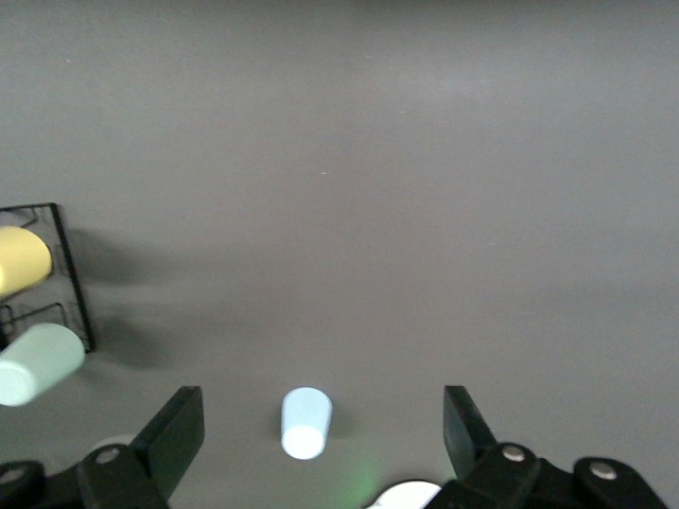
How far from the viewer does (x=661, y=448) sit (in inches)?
27.95

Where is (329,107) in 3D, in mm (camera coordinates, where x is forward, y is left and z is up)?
(534, 17, 193)

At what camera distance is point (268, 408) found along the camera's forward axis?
663 millimetres

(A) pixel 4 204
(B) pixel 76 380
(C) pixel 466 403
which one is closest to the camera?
(C) pixel 466 403

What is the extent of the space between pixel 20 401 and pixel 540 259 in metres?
0.690

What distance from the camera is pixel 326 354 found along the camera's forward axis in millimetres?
638

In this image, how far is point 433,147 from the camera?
55.2 centimetres

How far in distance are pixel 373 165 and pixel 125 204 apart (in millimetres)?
345

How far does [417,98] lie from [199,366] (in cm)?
50.5

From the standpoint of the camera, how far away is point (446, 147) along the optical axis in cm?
55.2

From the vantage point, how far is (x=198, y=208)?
56.6 centimetres

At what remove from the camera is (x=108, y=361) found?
0.629 m

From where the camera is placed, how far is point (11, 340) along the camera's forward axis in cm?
61.1

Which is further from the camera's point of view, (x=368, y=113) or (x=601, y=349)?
(x=601, y=349)

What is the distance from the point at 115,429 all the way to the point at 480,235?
65.4 centimetres

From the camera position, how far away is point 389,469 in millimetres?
705

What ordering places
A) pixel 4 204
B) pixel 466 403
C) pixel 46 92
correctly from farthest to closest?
pixel 4 204 > pixel 46 92 > pixel 466 403

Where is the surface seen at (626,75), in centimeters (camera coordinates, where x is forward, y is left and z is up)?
(53.3, -37.3, 23.7)

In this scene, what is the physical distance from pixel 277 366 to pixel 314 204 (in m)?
0.262

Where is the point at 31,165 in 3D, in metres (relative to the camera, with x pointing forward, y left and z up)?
(0.544, 0.416, 0.121)

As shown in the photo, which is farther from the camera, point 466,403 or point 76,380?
point 76,380

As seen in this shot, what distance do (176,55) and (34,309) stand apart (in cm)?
42.2
